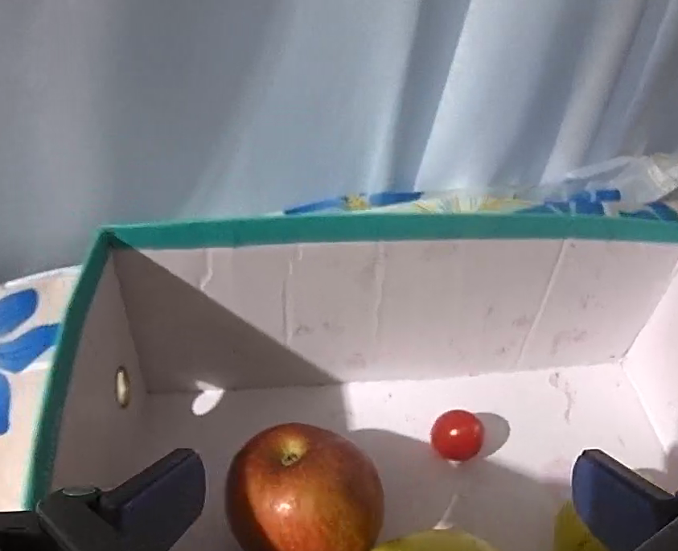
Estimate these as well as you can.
Query: Give the 3D distance separating the surface at <278, 382> and the surface at <645, 92>. A rough figure will do. Spell it out.
Result: thirty-eight centimetres
Query: which one closer to camera, the surface at <274, 191> or the surface at <583, 243>?
Result: the surface at <583, 243>
Query: From this vantage point, how far off is the surface at <278, 382>? A rough figure will do. Spell it out.
Result: thirty-one centimetres
